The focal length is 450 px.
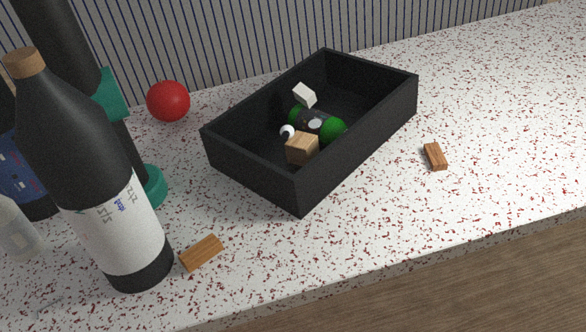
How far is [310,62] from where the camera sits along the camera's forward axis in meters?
0.82

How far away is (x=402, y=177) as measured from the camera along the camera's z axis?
66.5 cm

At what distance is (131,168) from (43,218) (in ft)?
0.94

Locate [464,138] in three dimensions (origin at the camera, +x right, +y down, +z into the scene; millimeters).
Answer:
(269, -43, 711)

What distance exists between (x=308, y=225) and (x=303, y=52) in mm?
732

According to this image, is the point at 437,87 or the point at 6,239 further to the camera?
the point at 437,87

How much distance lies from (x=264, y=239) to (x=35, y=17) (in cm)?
37.0

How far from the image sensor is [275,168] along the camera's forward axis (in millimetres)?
602

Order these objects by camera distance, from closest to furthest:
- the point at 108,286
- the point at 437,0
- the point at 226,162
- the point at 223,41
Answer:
the point at 108,286, the point at 226,162, the point at 223,41, the point at 437,0

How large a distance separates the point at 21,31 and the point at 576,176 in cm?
112.7

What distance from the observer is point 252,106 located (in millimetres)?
748

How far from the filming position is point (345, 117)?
789mm

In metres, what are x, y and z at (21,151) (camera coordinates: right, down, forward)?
(-0.256, -0.014, 0.427)

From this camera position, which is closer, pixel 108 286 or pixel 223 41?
pixel 108 286

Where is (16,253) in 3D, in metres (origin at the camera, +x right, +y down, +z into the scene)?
(-0.381, 0.120, 0.624)

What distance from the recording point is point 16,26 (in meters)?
1.01

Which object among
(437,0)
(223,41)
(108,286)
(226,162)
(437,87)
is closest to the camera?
(108,286)

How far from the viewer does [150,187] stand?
0.67m

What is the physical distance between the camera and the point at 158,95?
0.80 meters

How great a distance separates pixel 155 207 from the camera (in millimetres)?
676

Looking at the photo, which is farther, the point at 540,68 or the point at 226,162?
the point at 540,68

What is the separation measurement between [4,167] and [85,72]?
8.25 inches

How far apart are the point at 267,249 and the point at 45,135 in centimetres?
29.8
